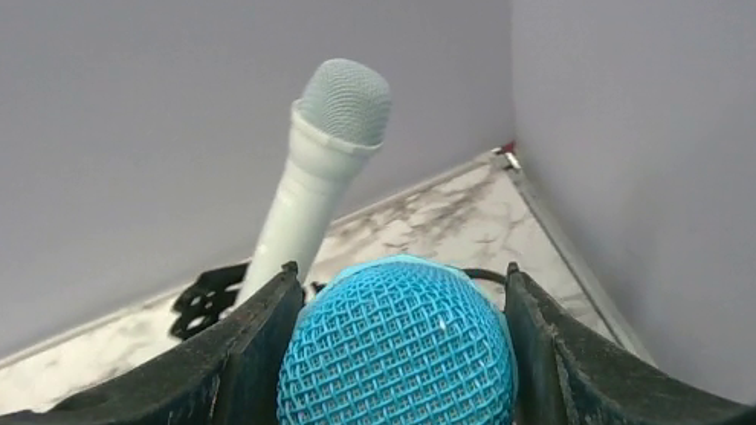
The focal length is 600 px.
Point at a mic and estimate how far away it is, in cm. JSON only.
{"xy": [339, 116], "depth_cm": 29.1}
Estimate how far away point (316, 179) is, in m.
0.308
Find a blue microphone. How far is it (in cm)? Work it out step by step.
Position in the image: (397, 389)
Edge pixels: (286, 354), (510, 423)
Apparent span = sqrt((510 - 286)**2 + (423 - 354)**2) = 234 px
Real span ~ 4.5 cm
Distance from the camera = focal length * real span / apparent span = 600 * 4.5 / 234 = 11.5 cm
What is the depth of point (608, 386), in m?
0.078
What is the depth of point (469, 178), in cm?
81.4
